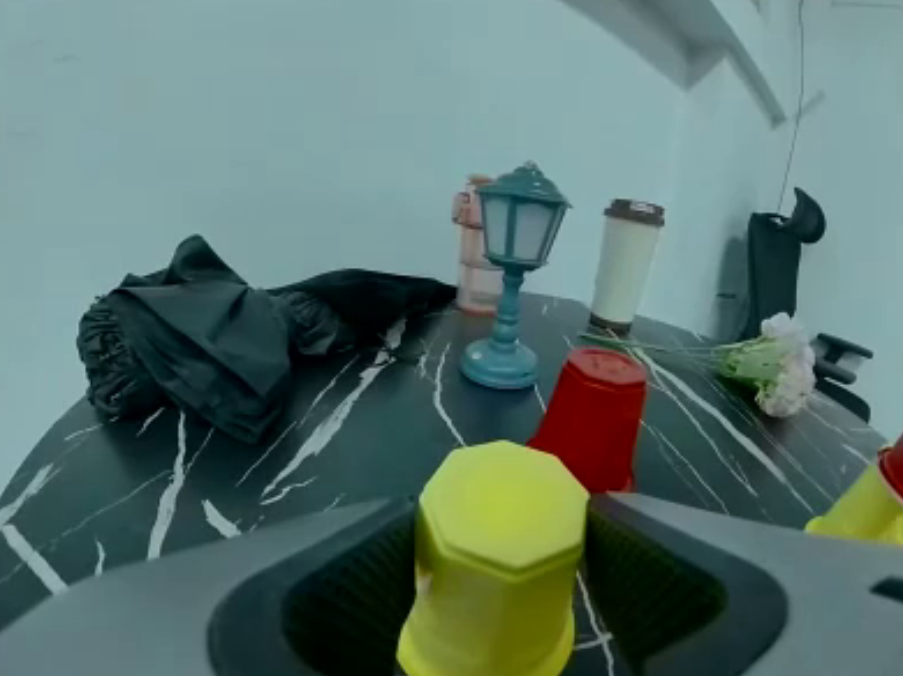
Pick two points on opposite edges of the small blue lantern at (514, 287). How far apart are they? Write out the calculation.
Actual size ≈ 18.9 cm
Edges: (505, 386), (526, 163)
Size in the image = √((526 - 505)² + (386 - 163)²) = 224 px
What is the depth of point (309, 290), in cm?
31.1
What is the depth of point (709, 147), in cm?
87.1
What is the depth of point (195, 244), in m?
0.227
